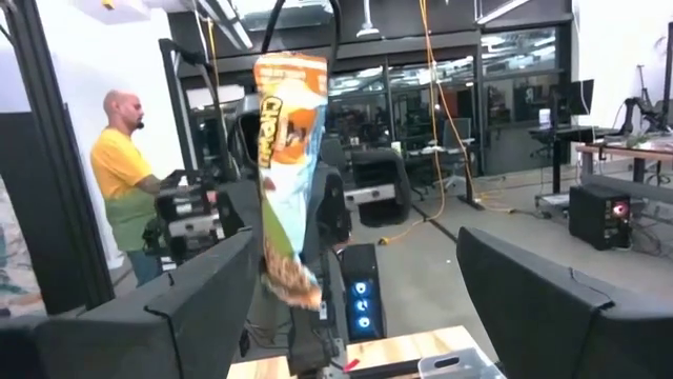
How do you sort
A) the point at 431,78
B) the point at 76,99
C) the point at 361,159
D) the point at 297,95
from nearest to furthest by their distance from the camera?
the point at 297,95 → the point at 361,159 → the point at 76,99 → the point at 431,78

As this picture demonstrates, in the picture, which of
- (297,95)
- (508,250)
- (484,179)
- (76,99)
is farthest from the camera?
(484,179)

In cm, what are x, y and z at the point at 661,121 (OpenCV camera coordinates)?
(317.0, -61.8, 327.1)

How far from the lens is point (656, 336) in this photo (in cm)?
5.0

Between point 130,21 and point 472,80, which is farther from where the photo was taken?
point 472,80

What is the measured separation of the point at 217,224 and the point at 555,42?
252.34 inches

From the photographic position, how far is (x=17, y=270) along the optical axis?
8.319 ft

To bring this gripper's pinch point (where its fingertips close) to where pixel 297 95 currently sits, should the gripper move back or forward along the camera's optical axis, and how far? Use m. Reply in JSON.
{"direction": "forward", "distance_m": 0.046}

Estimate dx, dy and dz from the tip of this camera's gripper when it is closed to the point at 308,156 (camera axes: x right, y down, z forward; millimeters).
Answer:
(-22, -33, 55)

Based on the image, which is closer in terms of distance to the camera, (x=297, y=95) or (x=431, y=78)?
(x=297, y=95)

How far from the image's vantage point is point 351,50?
16.666 ft

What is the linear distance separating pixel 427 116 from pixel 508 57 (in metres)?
1.531

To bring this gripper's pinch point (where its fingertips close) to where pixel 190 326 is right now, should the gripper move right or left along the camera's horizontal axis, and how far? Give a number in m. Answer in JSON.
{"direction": "left", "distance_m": 0.037}

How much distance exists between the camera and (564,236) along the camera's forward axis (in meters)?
3.415

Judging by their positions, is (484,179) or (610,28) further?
(484,179)

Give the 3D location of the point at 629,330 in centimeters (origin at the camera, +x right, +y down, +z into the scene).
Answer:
(4.8, 2.3, 5.4)

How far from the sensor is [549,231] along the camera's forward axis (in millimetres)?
3573

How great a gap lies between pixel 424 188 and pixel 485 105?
162.0 cm

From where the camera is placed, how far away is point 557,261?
115.57 inches

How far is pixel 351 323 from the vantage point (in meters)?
2.116

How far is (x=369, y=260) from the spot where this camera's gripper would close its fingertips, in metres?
2.176

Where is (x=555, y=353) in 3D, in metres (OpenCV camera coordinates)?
(0.045, 0.034, 0.069)

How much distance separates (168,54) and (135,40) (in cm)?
278.9

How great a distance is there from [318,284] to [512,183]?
599.0 cm

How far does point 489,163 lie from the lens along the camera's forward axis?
5.522 metres

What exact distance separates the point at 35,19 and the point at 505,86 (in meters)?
5.822

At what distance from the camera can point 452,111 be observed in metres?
5.280
